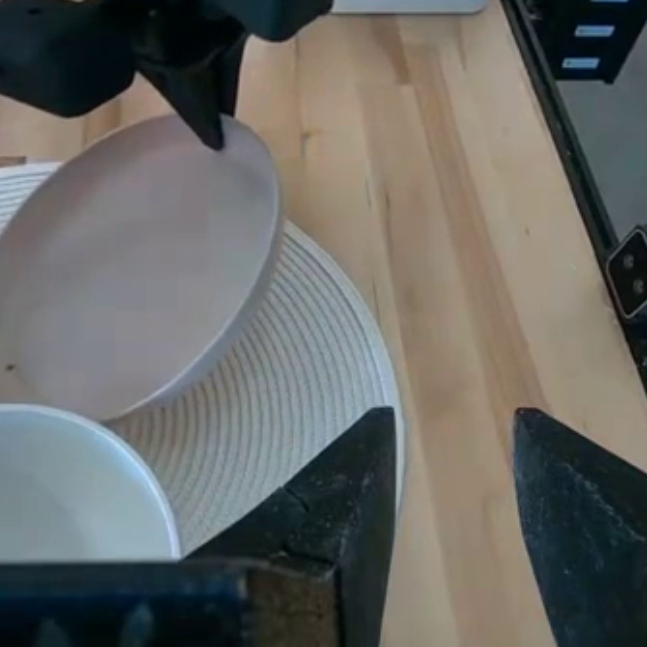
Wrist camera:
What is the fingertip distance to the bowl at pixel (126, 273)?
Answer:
~0.287 meters
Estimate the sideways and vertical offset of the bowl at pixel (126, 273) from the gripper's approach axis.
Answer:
left by 0.161 meters, down by 0.035 meters
